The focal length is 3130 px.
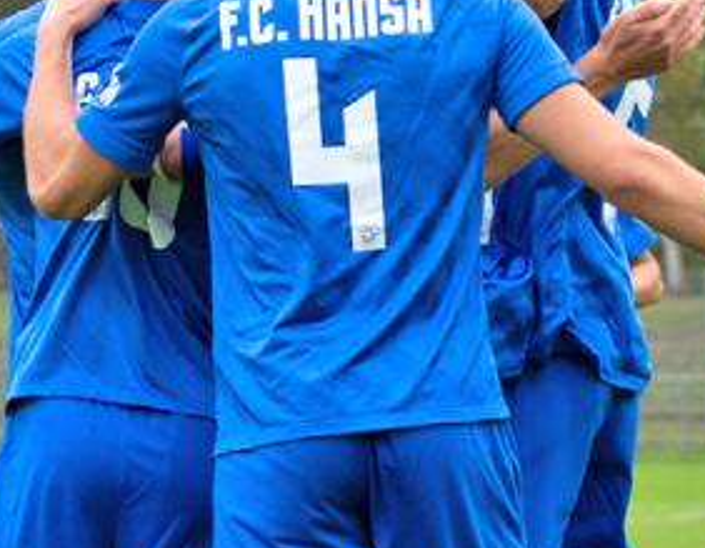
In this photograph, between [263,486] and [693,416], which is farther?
[693,416]

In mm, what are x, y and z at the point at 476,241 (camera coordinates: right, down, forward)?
(214, -56, 5414)

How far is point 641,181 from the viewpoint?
208 inches

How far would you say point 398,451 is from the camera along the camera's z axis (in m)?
5.29

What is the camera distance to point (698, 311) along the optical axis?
3442 centimetres

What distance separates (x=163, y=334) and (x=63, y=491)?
35 centimetres

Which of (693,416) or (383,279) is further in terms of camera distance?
(693,416)

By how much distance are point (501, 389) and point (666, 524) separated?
1695cm

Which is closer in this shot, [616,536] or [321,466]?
[321,466]

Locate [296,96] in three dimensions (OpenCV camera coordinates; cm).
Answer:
(-10, -30, 532)

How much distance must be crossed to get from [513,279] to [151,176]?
870 mm

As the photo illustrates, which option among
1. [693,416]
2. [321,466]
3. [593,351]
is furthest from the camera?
[693,416]

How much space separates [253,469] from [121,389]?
0.50 metres

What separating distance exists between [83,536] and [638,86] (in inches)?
60.6

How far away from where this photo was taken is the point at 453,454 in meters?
5.31

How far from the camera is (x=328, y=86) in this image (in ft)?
17.4

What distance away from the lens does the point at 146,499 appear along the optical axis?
5723 millimetres

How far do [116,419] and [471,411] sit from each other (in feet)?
2.48

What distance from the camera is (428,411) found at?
5282mm

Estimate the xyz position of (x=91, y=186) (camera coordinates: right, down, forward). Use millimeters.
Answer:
(-463, -155, 5537)

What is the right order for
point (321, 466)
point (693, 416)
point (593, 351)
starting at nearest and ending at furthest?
point (321, 466)
point (593, 351)
point (693, 416)

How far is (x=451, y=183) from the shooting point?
17.6ft

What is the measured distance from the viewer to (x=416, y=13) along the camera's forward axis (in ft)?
17.5
